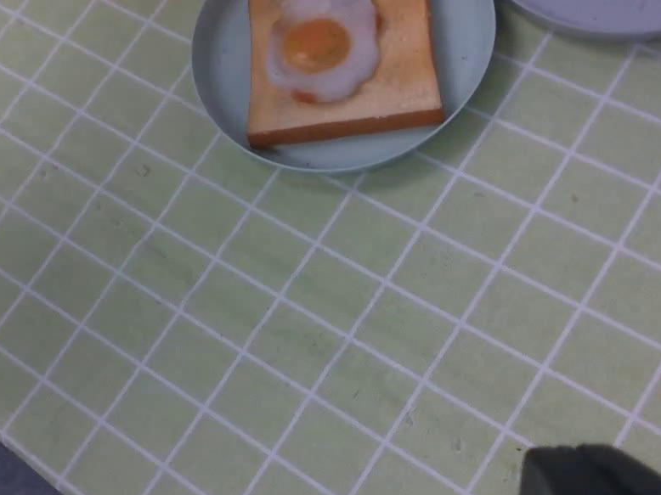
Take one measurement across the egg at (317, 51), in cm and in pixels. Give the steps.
Physical span ≈ 6.8 cm
Endpoints: (268, 51), (378, 51)
Span in the image = 378 - 268 = 110 px
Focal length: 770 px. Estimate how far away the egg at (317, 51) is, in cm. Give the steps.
Depth = focal length * physical span / span in the image = 770 * 6.8 / 110 = 47.6 cm
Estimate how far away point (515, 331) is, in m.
0.42
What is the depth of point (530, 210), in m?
0.44
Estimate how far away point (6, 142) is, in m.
0.53
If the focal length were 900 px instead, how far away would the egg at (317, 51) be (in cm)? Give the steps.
Depth = focal length * physical span / span in the image = 900 * 6.8 / 110 = 55.6 cm
